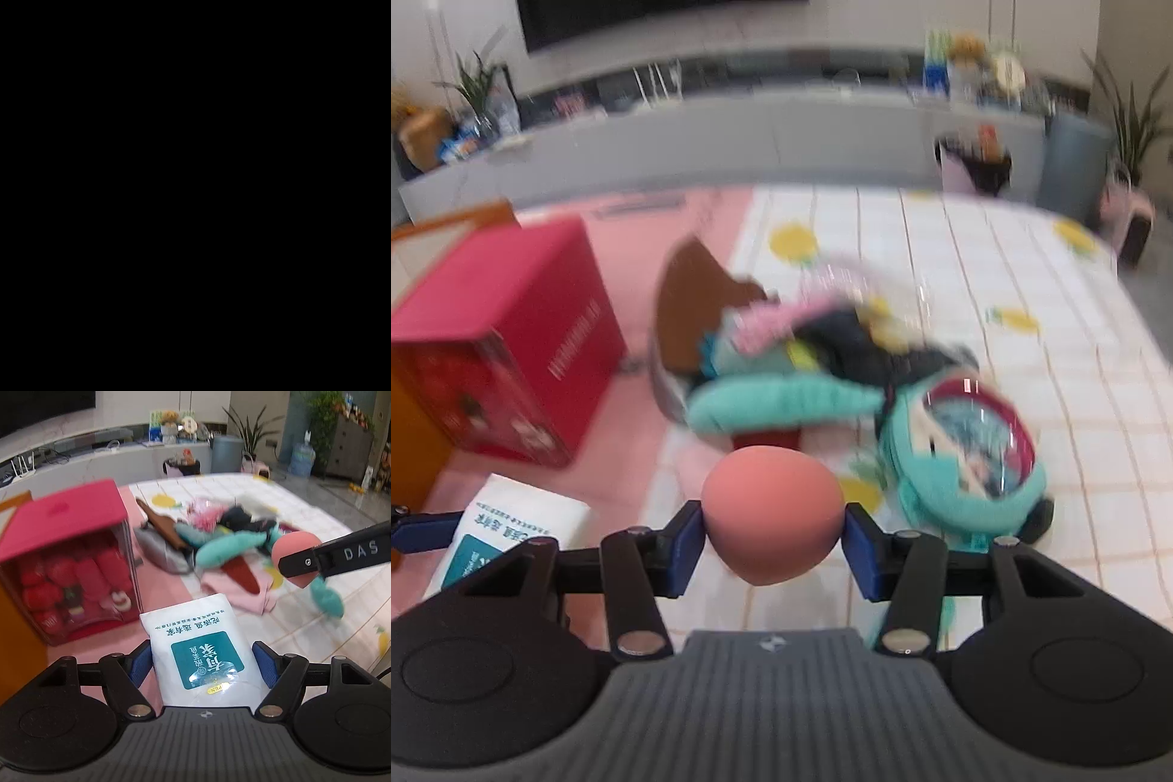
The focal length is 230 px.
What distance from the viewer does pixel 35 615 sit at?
16.8 centimetres

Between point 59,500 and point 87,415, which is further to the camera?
point 87,415

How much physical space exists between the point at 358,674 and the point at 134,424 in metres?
1.939

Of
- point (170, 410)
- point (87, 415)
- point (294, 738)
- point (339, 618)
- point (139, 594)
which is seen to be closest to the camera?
point (294, 738)

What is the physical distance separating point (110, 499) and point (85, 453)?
1.703 meters

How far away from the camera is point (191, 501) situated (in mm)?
441

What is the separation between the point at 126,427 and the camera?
1.379 m

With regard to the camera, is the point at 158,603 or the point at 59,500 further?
the point at 158,603

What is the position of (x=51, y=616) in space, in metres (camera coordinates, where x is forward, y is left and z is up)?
(0.177, 0.135, -0.027)

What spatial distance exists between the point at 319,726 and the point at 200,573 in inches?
9.75

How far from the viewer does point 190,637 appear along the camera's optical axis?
0.412 ft

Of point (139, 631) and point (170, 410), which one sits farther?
point (170, 410)

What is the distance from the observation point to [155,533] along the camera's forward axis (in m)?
0.296

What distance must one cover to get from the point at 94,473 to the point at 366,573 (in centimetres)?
160.7

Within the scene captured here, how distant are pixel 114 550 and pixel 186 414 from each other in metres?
1.889

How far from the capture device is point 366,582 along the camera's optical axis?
0.965ft

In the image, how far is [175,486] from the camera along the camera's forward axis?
48.6 centimetres

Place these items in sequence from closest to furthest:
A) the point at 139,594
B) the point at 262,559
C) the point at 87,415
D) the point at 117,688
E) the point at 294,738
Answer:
the point at 294,738 → the point at 117,688 → the point at 139,594 → the point at 262,559 → the point at 87,415

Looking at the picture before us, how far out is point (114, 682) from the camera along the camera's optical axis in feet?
0.239

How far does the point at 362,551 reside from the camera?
104 mm

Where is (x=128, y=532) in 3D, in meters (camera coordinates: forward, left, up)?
(0.168, 0.052, 0.042)

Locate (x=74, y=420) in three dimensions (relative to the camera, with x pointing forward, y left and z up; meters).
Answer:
(1.131, 0.902, 1.222)

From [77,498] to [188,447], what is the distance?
1.607 metres
